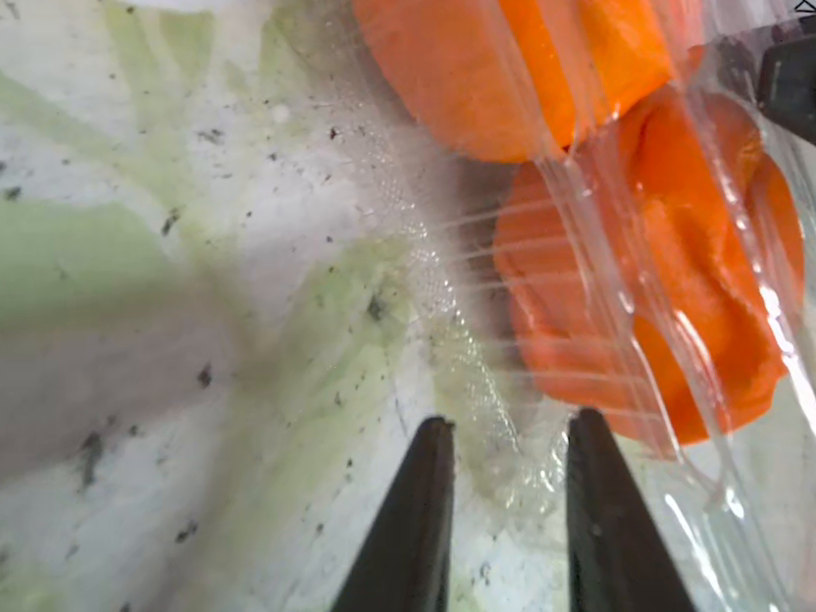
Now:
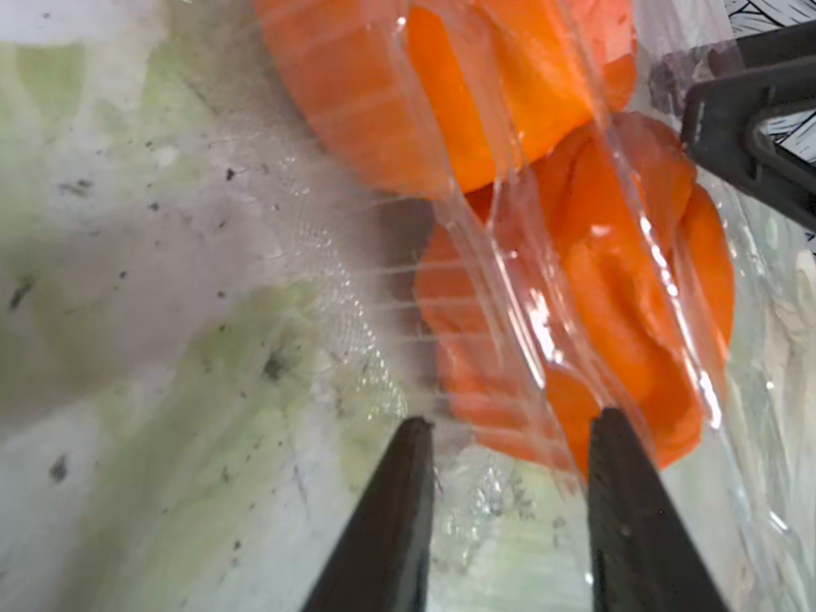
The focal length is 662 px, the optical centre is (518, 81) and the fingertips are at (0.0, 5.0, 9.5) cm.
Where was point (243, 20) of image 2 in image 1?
out of view
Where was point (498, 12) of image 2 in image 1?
out of view
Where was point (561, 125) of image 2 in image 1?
[638, 84]
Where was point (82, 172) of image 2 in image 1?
[215, 122]
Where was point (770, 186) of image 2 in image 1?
out of view
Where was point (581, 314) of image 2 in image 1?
[658, 264]
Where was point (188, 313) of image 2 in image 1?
[303, 253]
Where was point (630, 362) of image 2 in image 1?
[704, 316]
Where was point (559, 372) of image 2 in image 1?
[641, 318]
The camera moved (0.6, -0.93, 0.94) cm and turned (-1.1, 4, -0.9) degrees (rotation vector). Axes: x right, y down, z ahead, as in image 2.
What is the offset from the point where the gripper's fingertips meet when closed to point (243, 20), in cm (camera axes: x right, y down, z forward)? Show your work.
Match in image 1: out of view, so can't triangulate
Depth ≈ 13.1 cm
Right of the camera = (x - centre x) · depth / focal length = (243 - 518) · 13.1 / 662 = -5.4 cm
Down from the camera = (y - centre y) · depth / focal length = (20 - 81) · 13.1 / 662 = -1.2 cm
Offset = (right, down, depth) - fingertips = (-5.4, -1.2, 13.1) - (0.0, 5.0, 9.5) = (-5.4, -6.2, 3.6) cm
Between the fingers? no
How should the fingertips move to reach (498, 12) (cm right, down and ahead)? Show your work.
Match in image 1: out of view, so can't triangulate
Depth ≈ 10.8 cm
Right of the camera = (x - centre x) · depth / focal length = (498 - 518) · 10.8 / 662 = -0.3 cm
Down from the camera = (y - centre y) · depth / focal length = (12 - 81) · 10.8 / 662 = -1.1 cm
Offset = (right, down, depth) - fingertips = (-0.3, -1.1, 10.8) - (0.0, 5.0, 9.5) = (-0.3, -6.1, 1.3) cm
Between the fingers? no
